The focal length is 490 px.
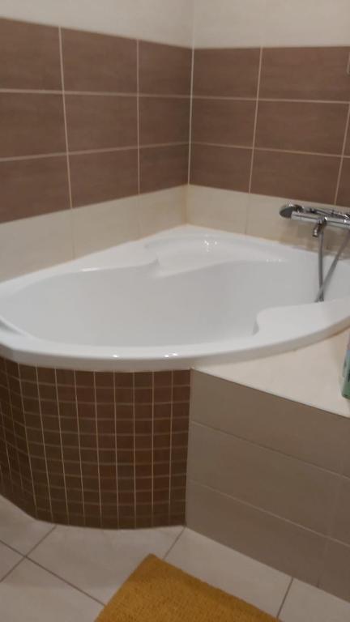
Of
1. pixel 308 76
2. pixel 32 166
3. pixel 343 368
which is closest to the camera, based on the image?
pixel 343 368

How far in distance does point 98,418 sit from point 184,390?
240 millimetres

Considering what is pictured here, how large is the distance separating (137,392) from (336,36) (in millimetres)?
1472

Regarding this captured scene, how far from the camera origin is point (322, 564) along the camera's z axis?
1246 mm

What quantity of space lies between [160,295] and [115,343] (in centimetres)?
27

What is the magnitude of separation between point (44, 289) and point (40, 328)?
0.13m

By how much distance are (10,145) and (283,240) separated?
119cm

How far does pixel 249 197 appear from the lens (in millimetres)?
2150

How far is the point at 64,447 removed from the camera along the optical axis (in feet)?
4.38

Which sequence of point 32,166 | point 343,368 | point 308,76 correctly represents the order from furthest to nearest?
point 308,76, point 32,166, point 343,368

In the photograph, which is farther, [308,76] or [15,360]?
[308,76]

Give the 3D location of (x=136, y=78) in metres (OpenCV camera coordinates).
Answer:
(-0.15, -0.88, 1.84)

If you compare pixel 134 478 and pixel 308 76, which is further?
pixel 308 76

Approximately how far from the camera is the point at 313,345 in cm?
137

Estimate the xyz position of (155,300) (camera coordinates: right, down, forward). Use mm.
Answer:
(-76, -44, 1932)

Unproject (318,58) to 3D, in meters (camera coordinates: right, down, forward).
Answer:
(0.54, -0.94, 1.81)

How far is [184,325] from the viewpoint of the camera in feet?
6.63

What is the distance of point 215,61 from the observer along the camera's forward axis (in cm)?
204

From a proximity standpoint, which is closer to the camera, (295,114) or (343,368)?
(343,368)

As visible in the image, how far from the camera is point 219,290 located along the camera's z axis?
208 cm

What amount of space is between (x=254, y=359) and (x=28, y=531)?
828 mm

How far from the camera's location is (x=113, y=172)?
187 cm

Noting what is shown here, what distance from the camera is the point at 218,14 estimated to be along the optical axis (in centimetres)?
198
